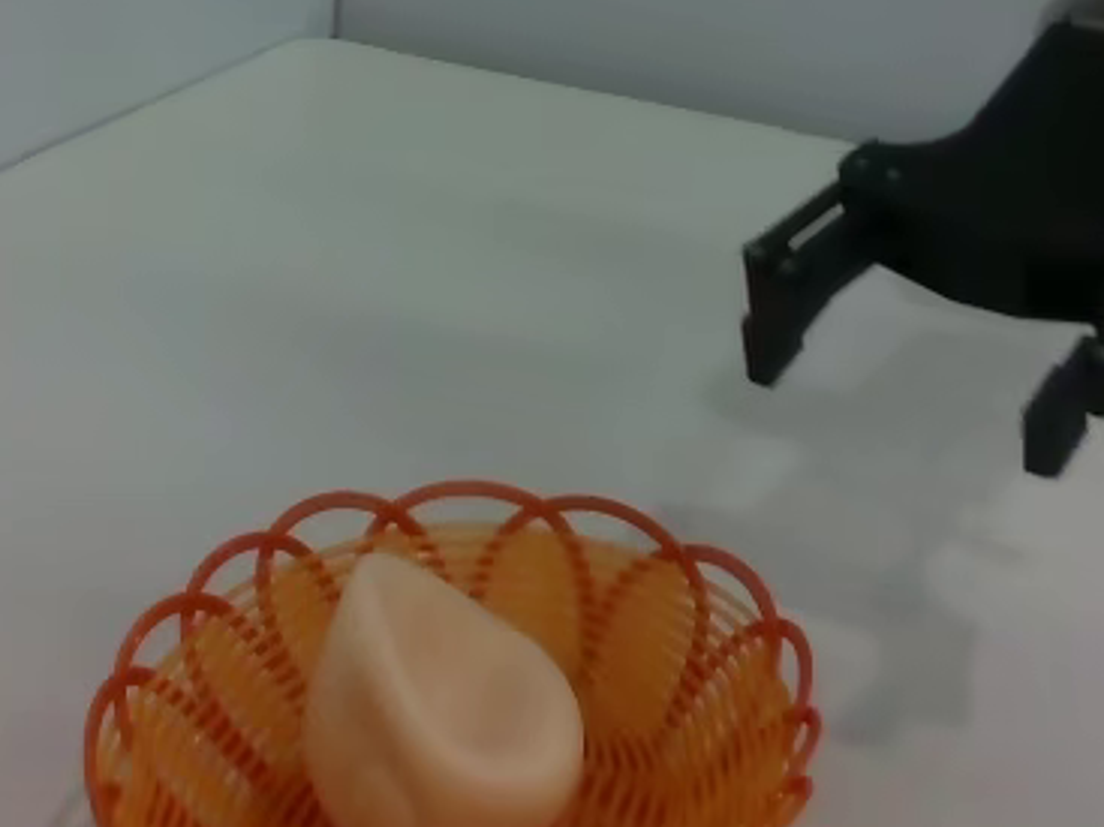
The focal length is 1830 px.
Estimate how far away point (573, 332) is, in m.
0.670
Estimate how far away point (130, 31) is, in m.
0.819
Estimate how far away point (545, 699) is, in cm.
37.5
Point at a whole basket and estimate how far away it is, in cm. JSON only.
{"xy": [681, 657], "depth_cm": 40.9}
